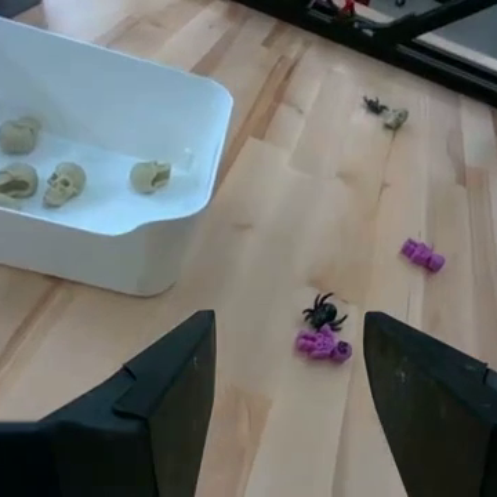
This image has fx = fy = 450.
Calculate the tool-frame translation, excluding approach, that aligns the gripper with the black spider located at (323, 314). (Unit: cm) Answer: Right by 3.7 centimetres, then down by 8.4 centimetres
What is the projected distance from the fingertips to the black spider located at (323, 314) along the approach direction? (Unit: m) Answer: 0.169 metres
